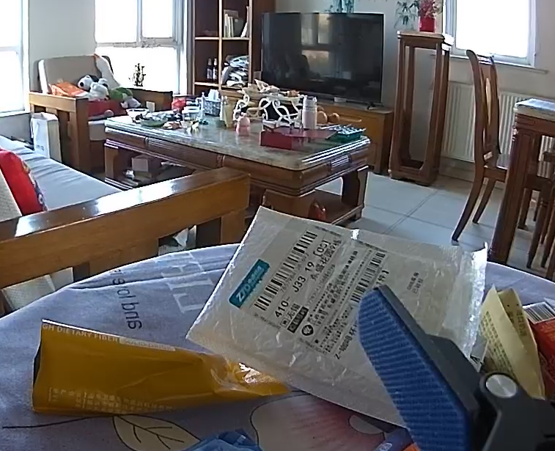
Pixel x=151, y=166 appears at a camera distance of 2.51 metres.
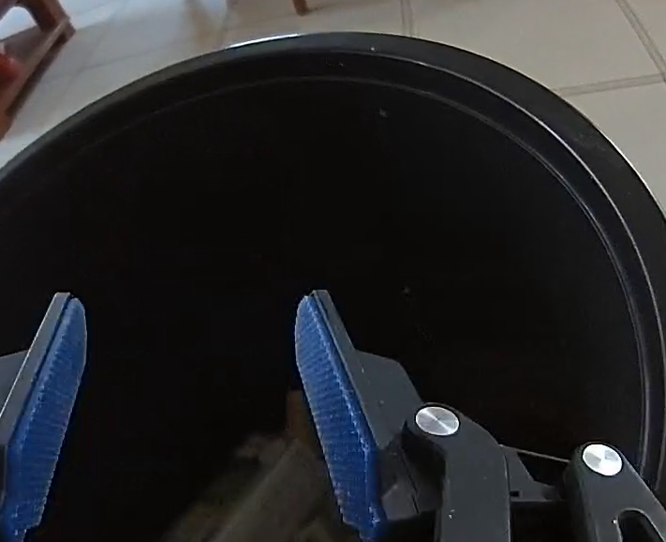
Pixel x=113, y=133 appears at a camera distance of 0.22 metres.
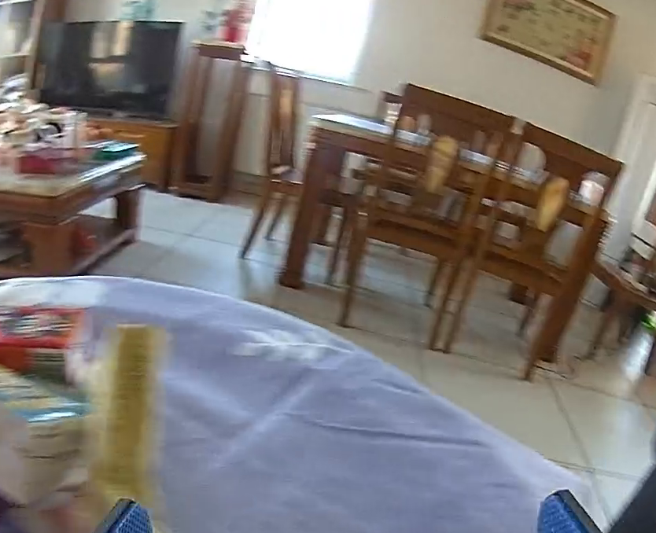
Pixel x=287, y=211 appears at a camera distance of 2.91 metres.
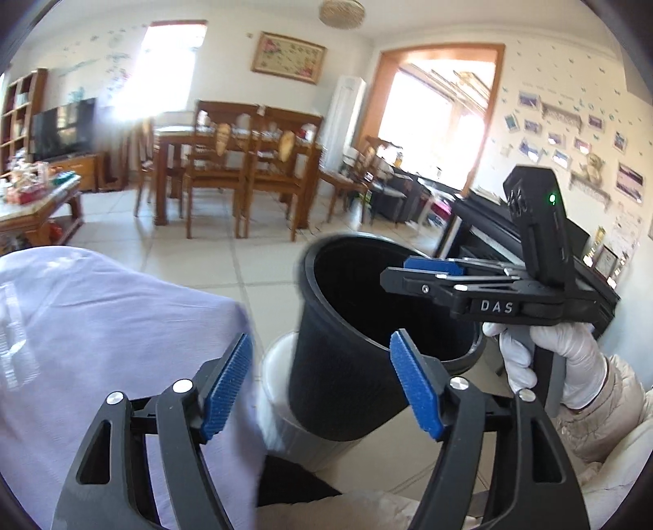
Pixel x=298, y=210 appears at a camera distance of 1.97 metres.
